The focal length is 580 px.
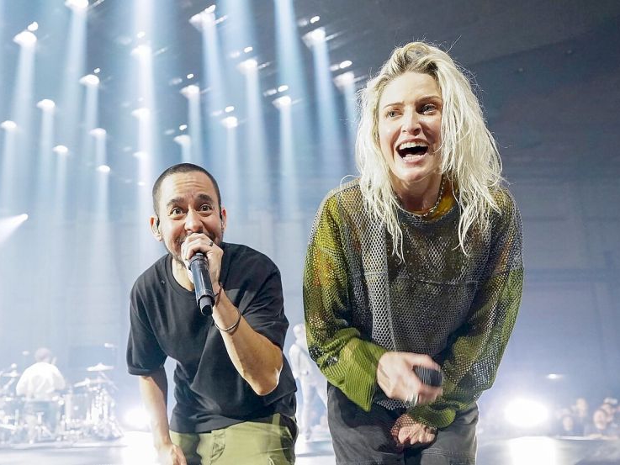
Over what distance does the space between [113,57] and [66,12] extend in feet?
2.49

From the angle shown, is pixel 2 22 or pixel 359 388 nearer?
pixel 359 388

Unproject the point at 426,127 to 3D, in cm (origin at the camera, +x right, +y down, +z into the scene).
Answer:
(24, -21, 119)

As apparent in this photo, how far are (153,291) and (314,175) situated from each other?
6979mm

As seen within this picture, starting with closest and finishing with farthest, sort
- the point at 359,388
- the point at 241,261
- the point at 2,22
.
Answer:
1. the point at 359,388
2. the point at 241,261
3. the point at 2,22

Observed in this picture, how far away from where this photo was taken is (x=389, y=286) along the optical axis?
1.19 metres

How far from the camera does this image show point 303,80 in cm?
766

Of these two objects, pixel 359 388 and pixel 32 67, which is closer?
pixel 359 388

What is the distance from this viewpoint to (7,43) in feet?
22.4

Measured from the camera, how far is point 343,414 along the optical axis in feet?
4.02

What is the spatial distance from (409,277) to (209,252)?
16.3 inches

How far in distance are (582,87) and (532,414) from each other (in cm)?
413

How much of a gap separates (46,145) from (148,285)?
713 centimetres

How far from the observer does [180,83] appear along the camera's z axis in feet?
24.8

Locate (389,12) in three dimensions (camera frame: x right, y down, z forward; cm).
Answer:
(90, -249, 660)

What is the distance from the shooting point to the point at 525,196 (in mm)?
7953

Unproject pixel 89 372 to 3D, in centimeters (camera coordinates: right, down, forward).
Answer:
(-268, 171, 706)

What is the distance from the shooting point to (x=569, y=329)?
7.45 meters

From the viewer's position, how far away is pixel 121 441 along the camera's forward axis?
21.0ft

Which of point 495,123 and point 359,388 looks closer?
point 359,388

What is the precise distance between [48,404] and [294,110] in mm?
4765

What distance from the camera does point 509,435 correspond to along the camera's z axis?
6350 millimetres

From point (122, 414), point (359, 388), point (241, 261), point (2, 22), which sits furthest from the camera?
point (122, 414)
